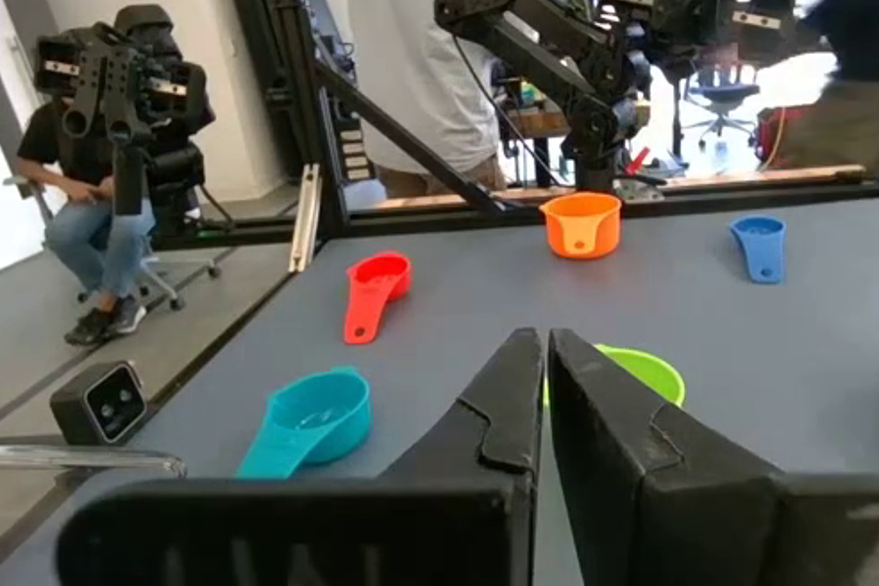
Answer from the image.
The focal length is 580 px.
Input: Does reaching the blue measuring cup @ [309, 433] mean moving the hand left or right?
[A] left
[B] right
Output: [A]
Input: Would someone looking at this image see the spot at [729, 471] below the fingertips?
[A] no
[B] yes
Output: [B]
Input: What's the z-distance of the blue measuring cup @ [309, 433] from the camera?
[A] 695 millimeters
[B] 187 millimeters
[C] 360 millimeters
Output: [C]
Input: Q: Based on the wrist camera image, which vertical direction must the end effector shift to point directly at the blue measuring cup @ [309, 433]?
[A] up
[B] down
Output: [B]
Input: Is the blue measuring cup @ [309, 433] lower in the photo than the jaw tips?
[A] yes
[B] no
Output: [A]
